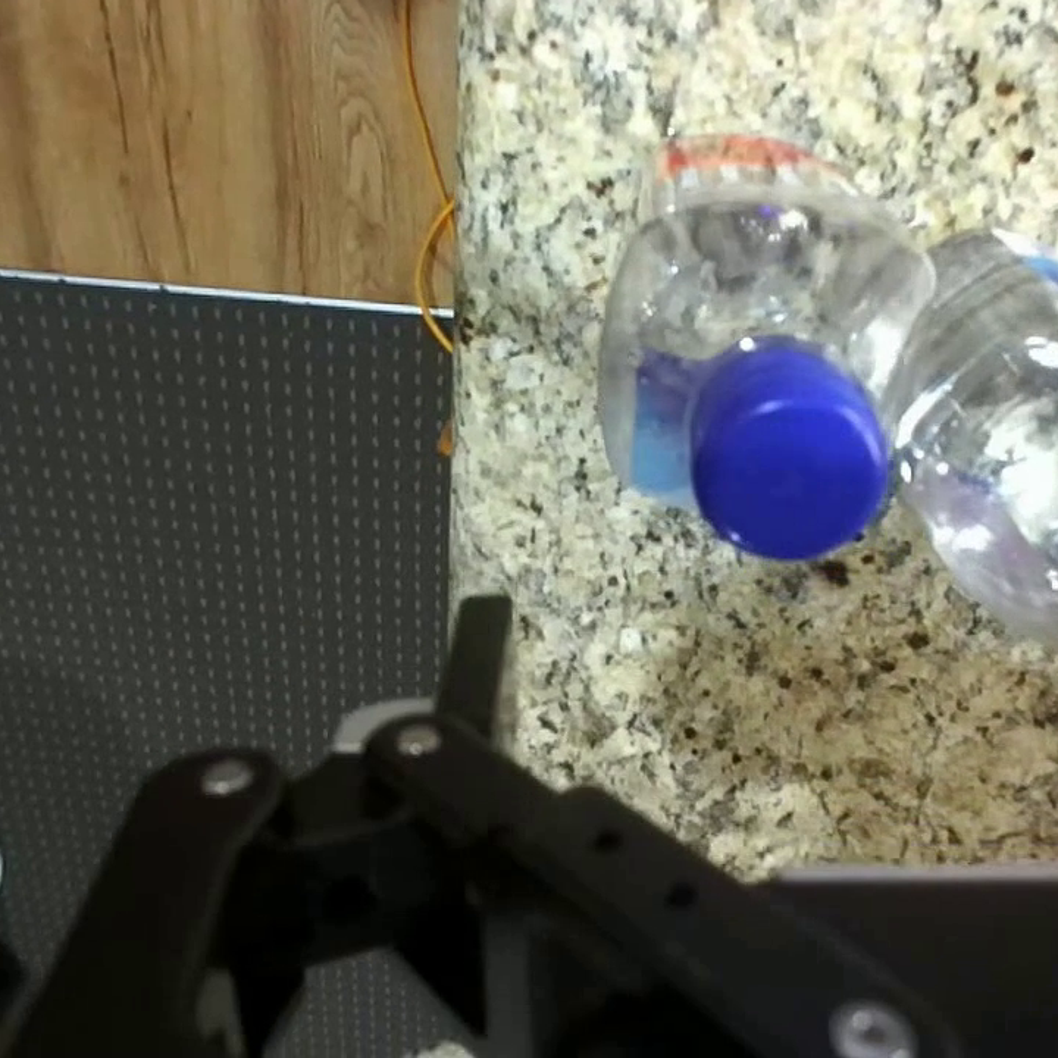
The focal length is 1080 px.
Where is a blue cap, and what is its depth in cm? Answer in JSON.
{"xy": [785, 423], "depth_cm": 15.8}
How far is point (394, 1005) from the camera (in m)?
1.645
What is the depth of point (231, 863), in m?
0.095
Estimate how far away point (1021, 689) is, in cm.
39.2
